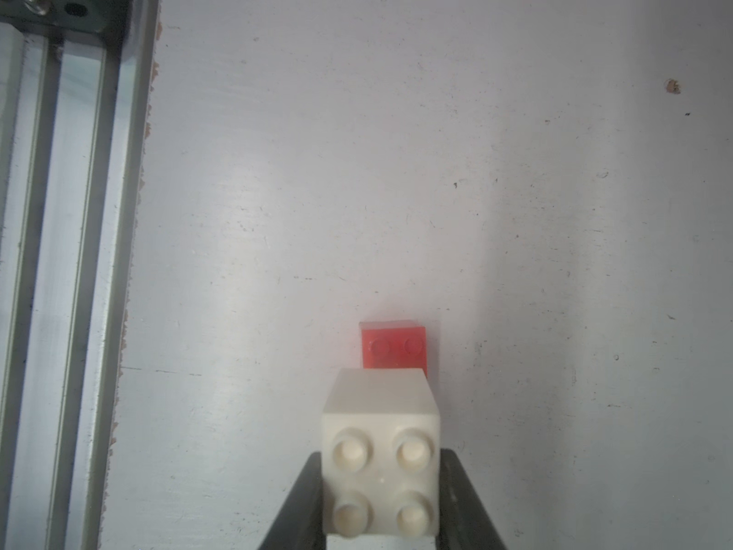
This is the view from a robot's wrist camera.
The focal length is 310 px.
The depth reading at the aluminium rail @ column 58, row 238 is 16.0 cm.
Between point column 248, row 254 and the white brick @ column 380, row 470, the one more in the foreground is the white brick @ column 380, row 470.
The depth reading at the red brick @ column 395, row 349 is 15.5 cm.
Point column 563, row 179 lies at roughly 20.0 cm from the camera.
